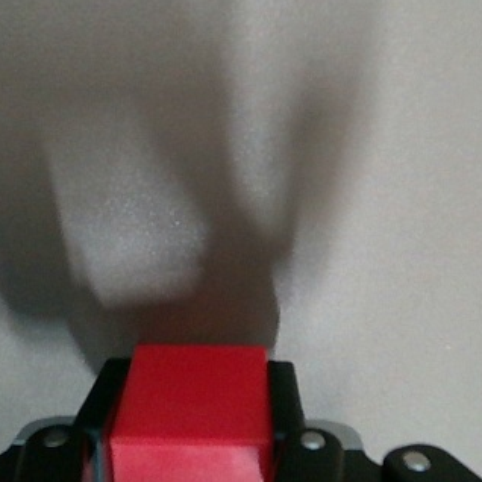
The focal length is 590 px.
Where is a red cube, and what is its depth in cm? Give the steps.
Pixel: (193, 426)
Endpoints: (111, 449), (270, 449)
Apparent size = 270 - 111 = 159 px
Actual size ~ 3.4 cm
Distance from the camera = focal length * actual size / apparent size = 590 * 3.4 / 159 = 12.6 cm
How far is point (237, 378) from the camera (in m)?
0.141
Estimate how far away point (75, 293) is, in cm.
14.5
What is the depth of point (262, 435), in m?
0.126
